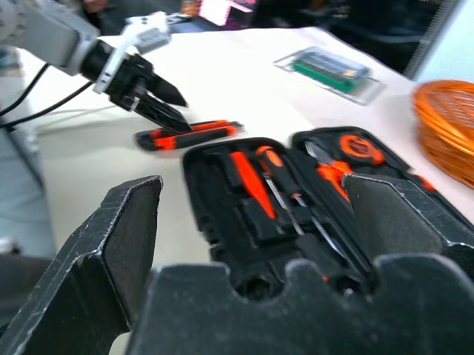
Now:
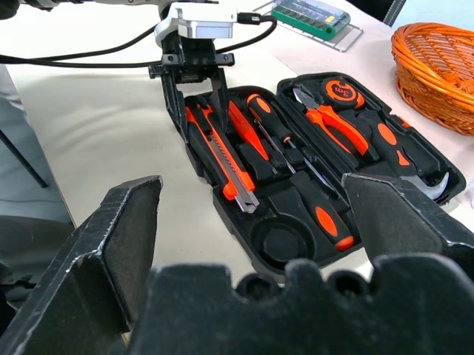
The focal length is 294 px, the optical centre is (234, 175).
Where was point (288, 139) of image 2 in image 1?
[297, 196]
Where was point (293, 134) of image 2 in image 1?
[303, 191]
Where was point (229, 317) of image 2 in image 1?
on the gripper
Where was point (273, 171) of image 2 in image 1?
[278, 231]
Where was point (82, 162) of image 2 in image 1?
[82, 208]
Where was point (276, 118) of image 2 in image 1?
[286, 173]
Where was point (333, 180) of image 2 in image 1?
[344, 245]
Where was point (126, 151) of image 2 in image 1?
hidden
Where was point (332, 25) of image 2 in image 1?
[352, 79]
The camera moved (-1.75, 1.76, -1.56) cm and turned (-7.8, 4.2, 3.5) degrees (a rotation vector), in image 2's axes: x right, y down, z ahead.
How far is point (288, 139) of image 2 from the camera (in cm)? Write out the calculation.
In image 1: (297, 196)
Lens distortion: small
With the camera's turn undone = (297, 196) rotated by (7.8, -4.2, -3.5) degrees = (275, 153)
Parallax in y = 153 − 139 = 14 px
Pixels from centre = 153 − 175 = -22 px
Depth = (focal length × move down − pixels from centre × move ahead) / parallax = (294 × 1.76 − (-22) × (-1.56)) / 14 = (517.44 − 34.32) / 14 = 483.12 / 14 = 34.5 cm
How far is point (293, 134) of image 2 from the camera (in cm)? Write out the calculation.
In image 1: (303, 191)
Lens distortion: small
With the camera's turn undone = (303, 191) rotated by (7.8, -4.2, -3.5) degrees = (280, 147)
Parallax in x = 280 − 293 = -13 px
Pixels from centre = 280 − 234 = 46 px
Depth = (focal length × move right − pixels from centre × move ahead) / parallax = (294 × (-1.75) − 46 × (-1.56)) / (-13) = (-514.5 − (-71.76)) / (-13) = -442.74 / (-13) = 34.1 cm
